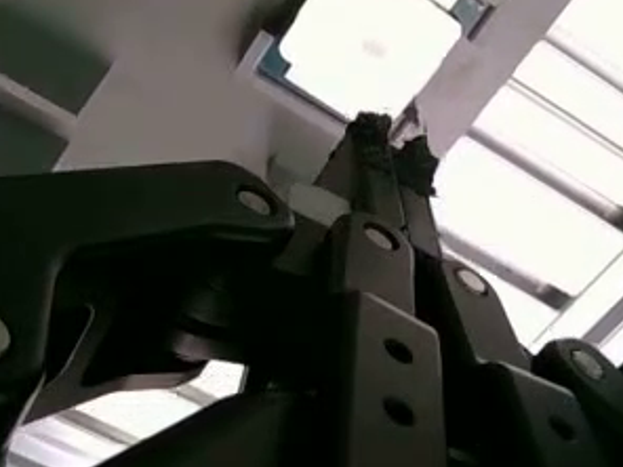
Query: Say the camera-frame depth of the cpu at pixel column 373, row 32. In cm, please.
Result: 24.5 cm
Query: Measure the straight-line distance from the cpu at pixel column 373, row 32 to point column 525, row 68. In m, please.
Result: 0.057 m
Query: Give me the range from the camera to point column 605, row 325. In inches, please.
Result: 12.7 in
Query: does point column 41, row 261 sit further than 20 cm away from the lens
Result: no
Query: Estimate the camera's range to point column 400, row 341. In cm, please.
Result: 9.6 cm
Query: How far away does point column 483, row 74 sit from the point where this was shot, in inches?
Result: 10.4 in
